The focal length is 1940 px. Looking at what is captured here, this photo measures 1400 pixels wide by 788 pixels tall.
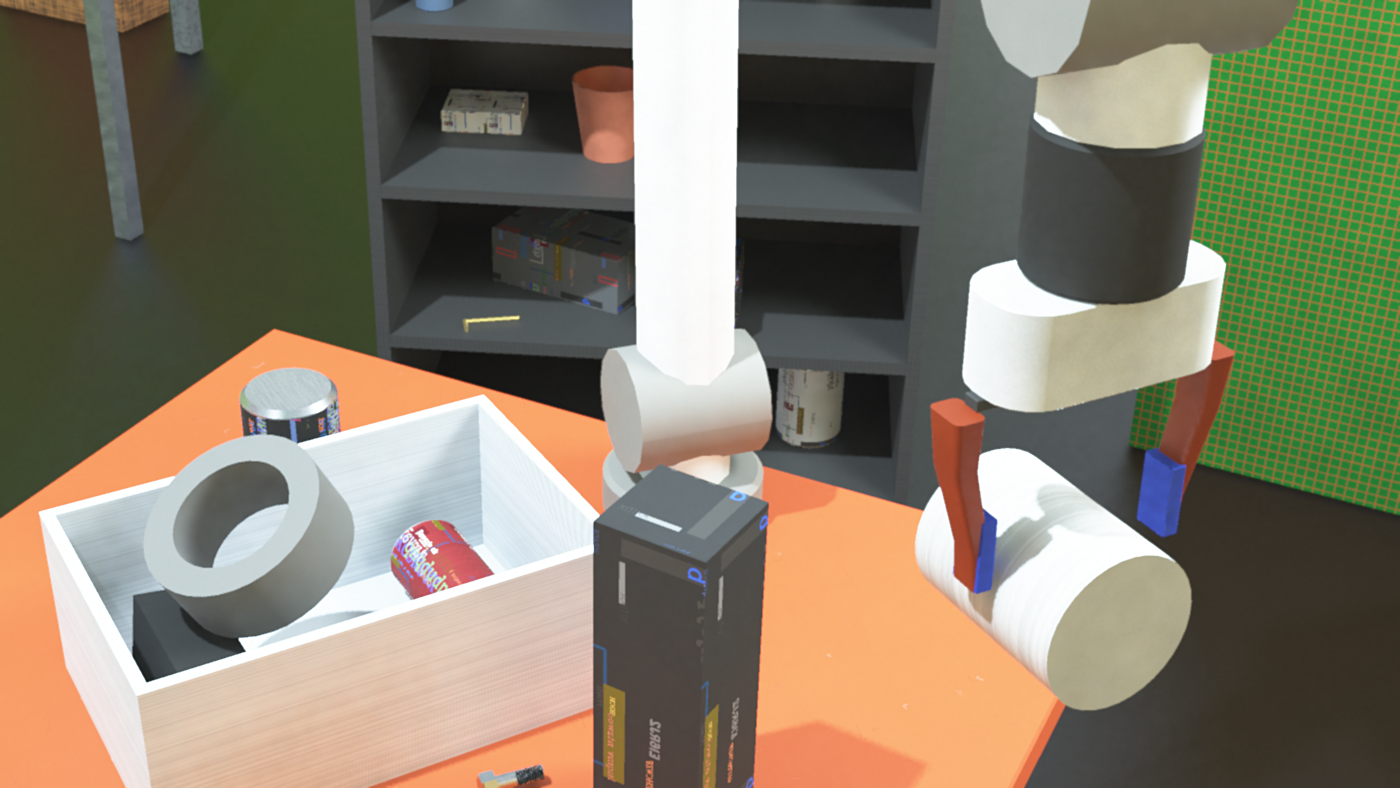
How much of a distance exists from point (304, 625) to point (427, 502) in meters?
0.118

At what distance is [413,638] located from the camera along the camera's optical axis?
1128 mm

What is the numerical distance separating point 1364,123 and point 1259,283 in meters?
0.255

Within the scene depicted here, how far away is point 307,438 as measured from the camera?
131.1 centimetres

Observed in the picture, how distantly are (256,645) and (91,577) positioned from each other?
0.380ft

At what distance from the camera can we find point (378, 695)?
3.721 ft

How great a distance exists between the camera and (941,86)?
1.962 metres

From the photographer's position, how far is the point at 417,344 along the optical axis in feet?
7.066

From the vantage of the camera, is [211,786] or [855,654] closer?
[211,786]

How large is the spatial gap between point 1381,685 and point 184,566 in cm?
159.4

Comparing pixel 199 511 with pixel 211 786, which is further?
pixel 199 511

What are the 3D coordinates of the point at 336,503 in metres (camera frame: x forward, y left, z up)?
(1.161, 0.217, -0.065)

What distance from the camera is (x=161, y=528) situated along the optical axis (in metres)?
1.160

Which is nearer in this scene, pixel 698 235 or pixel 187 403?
pixel 698 235

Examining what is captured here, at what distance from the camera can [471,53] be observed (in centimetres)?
228.6

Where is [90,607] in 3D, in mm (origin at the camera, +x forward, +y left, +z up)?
(1111, 349, -122)

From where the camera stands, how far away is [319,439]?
50.11 inches

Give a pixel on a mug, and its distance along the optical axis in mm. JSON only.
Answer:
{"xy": [1063, 584], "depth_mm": 846}
